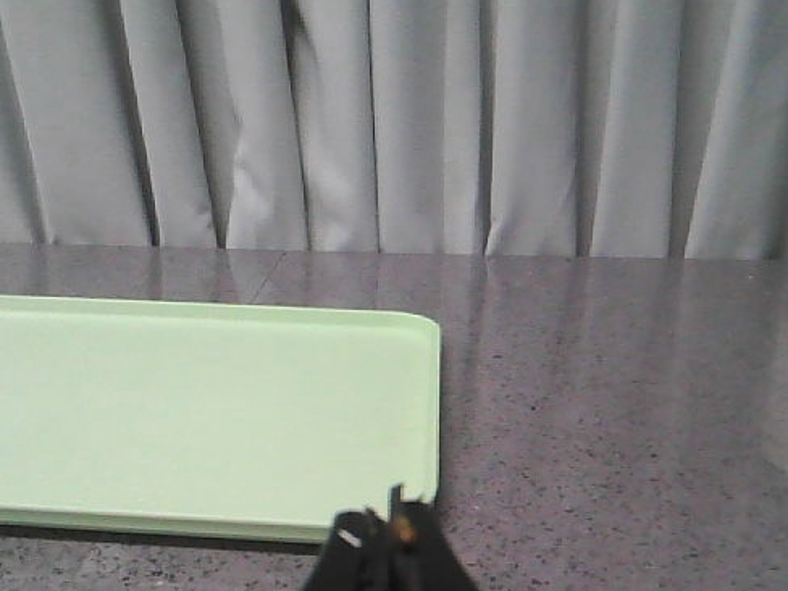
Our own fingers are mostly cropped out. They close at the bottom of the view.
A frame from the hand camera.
What's the horizontal offset of the tray at (x=207, y=419) from the tool tip in this view?
Answer: left: 8.7 centimetres
how far forward must the claw go to be level with the tray at (x=207, y=419)
Answer: 26.6 centimetres
